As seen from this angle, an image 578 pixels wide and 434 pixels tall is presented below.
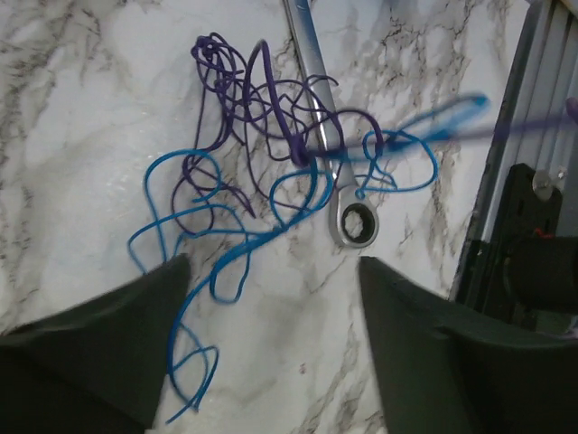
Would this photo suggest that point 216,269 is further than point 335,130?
No

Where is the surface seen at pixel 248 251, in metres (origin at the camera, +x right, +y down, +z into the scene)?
(-0.027, 0.020, 0.227)

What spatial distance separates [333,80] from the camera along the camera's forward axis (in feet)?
0.845

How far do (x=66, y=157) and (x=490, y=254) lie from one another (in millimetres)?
328

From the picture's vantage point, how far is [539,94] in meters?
0.363

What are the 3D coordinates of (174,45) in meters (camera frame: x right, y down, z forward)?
(-0.073, -0.109, 0.218)

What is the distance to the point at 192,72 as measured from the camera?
0.221 m

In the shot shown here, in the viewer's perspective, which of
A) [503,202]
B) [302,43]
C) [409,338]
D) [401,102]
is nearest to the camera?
[409,338]

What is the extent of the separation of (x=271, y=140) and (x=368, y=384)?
187mm

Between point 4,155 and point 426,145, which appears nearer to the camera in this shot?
point 4,155

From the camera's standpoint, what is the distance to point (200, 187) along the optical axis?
0.218 meters

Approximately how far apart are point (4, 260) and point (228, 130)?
14.0 cm

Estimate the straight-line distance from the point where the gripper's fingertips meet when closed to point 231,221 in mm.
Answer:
84

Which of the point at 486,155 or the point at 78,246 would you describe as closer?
the point at 78,246

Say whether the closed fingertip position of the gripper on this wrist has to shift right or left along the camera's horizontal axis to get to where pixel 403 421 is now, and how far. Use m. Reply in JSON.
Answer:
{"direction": "right", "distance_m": 0.037}

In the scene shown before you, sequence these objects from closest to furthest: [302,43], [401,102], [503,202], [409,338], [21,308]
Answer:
1. [409,338]
2. [21,308]
3. [302,43]
4. [401,102]
5. [503,202]

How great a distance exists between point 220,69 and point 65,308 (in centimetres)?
16.7

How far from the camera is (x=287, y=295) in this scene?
0.773 ft

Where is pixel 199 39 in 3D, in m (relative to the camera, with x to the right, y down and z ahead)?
(-0.058, -0.115, 0.221)

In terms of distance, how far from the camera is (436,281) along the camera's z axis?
0.288 metres

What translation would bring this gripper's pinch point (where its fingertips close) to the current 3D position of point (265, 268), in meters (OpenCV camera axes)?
(-0.010, 0.012, 0.082)

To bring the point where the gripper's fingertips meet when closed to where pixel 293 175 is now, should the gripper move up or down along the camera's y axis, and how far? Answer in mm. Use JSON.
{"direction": "up", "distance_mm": 50}

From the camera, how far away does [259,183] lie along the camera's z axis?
0.234m

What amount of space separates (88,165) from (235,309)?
0.119 meters

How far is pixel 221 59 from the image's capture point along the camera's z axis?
0.228 metres

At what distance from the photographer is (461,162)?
0.311 meters

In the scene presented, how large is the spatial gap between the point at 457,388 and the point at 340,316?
0.624 ft
